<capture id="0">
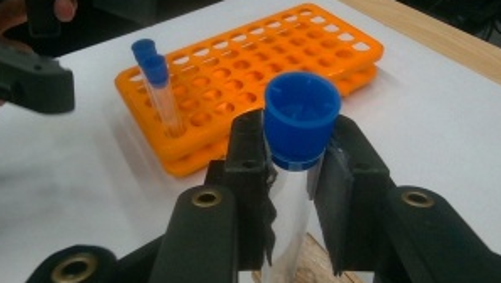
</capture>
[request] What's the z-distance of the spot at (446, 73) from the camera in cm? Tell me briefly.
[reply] 39.6 centimetres.
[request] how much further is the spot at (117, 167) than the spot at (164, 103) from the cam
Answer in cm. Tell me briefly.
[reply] Close to 7.0 centimetres.
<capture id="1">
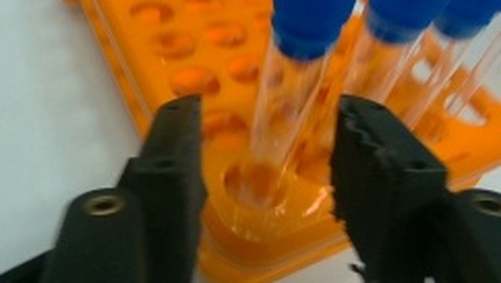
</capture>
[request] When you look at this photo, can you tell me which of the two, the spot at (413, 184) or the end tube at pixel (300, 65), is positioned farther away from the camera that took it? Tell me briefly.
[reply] The end tube at pixel (300, 65) lies farther out.
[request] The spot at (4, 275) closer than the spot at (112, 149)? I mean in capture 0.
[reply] Yes
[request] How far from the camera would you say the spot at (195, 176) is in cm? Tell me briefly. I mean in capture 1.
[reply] About 8.8 centimetres.
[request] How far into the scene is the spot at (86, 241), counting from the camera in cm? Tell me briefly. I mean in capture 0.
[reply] Somewhere near 28.7 centimetres.
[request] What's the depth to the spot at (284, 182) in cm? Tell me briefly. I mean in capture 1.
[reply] It's about 13.6 centimetres away.
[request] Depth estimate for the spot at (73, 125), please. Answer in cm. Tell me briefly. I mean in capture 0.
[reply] Roughly 37.7 centimetres from the viewpoint.
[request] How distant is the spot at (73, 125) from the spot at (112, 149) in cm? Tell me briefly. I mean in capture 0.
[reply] About 6.1 centimetres.
